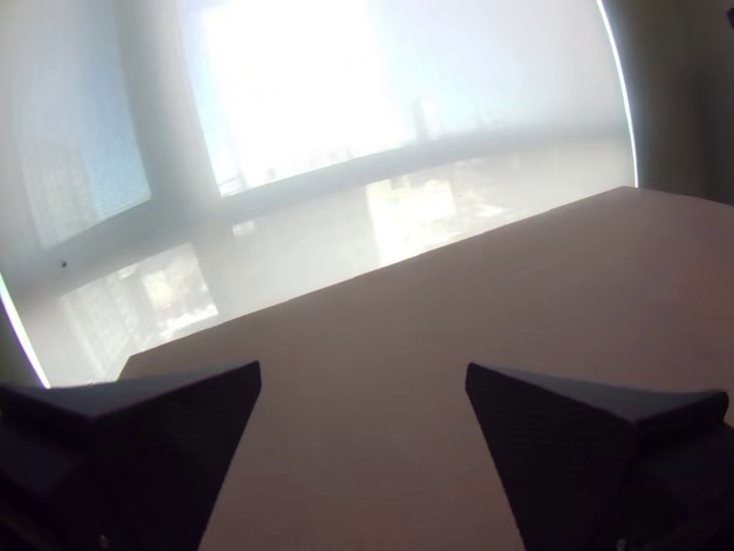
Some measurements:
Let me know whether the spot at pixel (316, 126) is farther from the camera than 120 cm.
no
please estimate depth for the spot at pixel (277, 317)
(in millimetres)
~453 mm
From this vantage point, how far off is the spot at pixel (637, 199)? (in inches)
~22.8 in
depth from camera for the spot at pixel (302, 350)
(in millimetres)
~364 mm
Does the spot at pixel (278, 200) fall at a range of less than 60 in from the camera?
yes
